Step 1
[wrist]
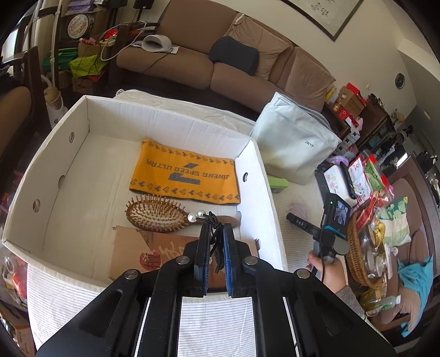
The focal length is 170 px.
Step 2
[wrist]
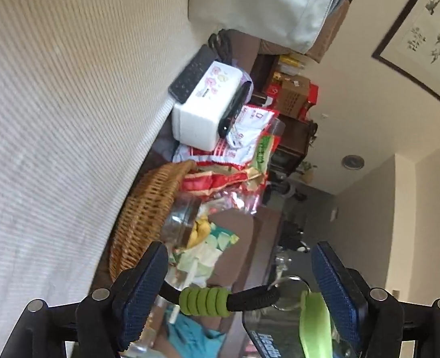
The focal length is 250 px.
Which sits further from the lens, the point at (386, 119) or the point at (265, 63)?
The point at (386, 119) is further.
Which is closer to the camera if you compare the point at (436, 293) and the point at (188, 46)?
The point at (188, 46) is in front.
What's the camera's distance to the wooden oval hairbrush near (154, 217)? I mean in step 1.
266 millimeters or so.
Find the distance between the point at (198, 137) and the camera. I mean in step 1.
Looks like 367 millimeters.
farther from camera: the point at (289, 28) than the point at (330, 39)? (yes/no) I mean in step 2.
no
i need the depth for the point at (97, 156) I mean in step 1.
I'd estimate 294 millimeters.
